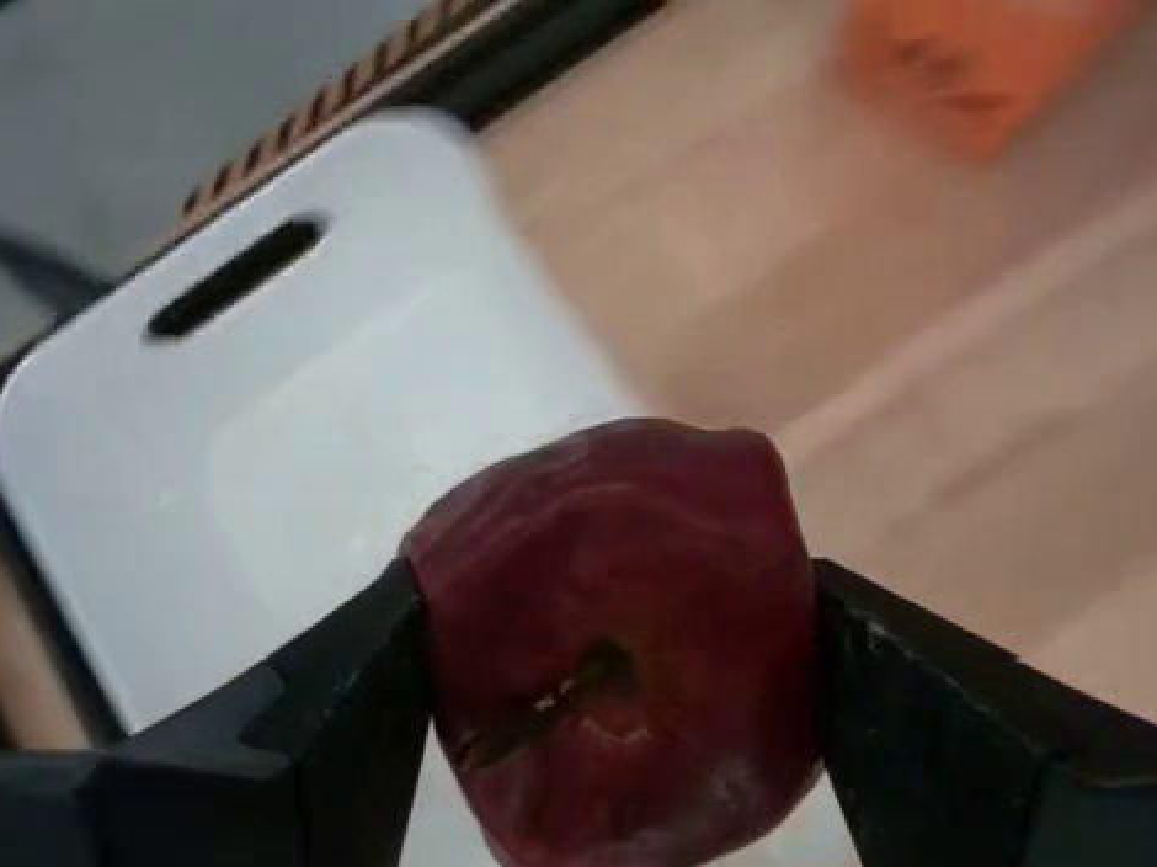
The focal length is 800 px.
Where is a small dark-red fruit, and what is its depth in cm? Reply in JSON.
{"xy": [616, 646], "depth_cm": 9.6}
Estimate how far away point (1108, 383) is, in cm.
24.6
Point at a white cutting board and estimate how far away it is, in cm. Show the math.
Position in the image: (235, 469)
Endpoints: (40, 565), (524, 251)
Size in pixels = √((524 - 40)² + (565 - 251)²) = 577 px
True size ≈ 19.9 cm
Distance from the camera = focal length × true size / size in pixels = 800 × 19.9 / 577 = 27.6 cm
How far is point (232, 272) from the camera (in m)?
0.28
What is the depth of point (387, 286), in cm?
27.3
